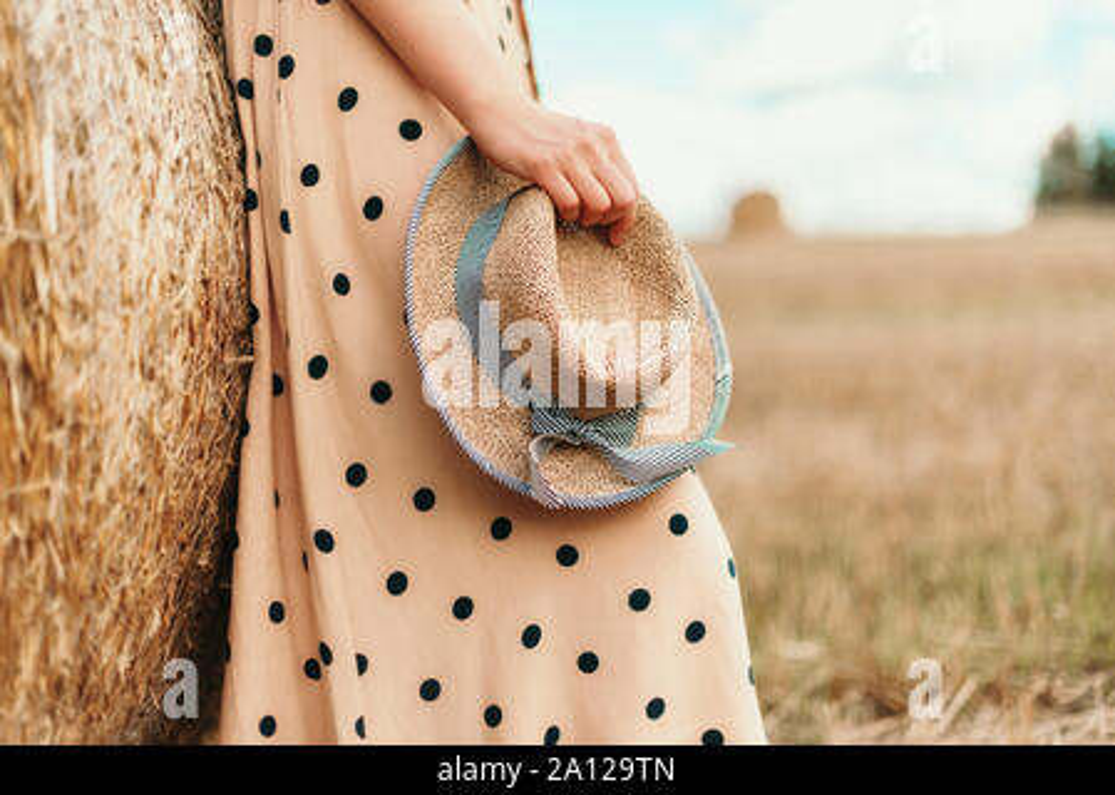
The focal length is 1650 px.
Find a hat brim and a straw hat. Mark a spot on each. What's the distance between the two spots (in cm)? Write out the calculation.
Hat brim: at (510, 421), depth ~ 120.6 cm
Straw hat: at (559, 341), depth ~ 114.7 cm
Offset across the image ~ 6.7 cm
Depth offset = 120.6 - 114.7 = 5.9 cm
Total distance = sqrt(offset across the image**2 + depth offset**2) = sqrt(6.7**2 + 5.9**2) = 8.9 cm
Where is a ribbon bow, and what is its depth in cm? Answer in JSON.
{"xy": [609, 445], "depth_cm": 119.2}
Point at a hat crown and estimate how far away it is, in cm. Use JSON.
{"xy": [592, 299], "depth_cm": 123.3}
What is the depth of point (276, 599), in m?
1.280
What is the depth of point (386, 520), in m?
1.232
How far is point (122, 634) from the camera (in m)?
1.215
